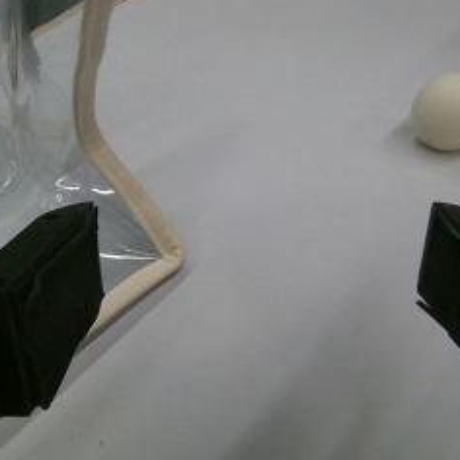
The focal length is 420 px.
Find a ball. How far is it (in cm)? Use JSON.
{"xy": [453, 110], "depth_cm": 21.2}
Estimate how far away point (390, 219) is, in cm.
20.0
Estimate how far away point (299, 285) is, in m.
0.178
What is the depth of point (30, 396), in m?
0.071
